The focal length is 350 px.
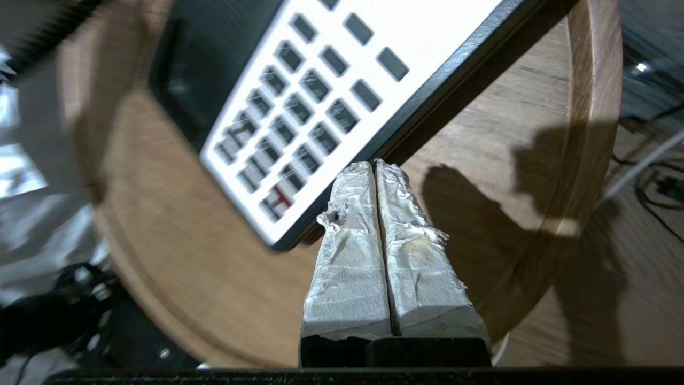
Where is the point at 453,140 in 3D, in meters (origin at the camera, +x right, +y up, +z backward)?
(0.057, 0.027, -0.177)

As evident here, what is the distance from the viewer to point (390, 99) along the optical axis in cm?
14.4

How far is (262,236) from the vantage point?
0.201 metres

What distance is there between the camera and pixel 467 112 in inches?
6.78

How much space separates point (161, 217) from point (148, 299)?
0.251 feet

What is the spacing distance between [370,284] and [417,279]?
0.011 meters

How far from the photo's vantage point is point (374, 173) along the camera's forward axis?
0.115 metres

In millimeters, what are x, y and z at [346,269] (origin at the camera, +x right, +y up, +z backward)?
(1, -18, -82)

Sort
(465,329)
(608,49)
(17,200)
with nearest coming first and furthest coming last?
(465,329) < (608,49) < (17,200)

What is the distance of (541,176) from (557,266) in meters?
0.042

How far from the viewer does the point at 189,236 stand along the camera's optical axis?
0.878 feet

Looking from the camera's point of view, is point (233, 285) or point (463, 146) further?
point (233, 285)

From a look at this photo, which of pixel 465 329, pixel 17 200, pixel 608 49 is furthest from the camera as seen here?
pixel 17 200

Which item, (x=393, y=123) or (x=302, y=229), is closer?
(x=393, y=123)

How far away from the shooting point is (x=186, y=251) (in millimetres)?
272

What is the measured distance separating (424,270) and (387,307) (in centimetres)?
1.3

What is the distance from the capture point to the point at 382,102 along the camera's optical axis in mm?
146

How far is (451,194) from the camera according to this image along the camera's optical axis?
181 millimetres

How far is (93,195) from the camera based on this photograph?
310mm

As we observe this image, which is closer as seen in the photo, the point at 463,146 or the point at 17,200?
the point at 463,146

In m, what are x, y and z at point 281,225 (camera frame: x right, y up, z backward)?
(-0.034, -0.018, -0.191)

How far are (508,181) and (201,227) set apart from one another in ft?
0.694

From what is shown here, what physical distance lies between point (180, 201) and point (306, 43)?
173 millimetres
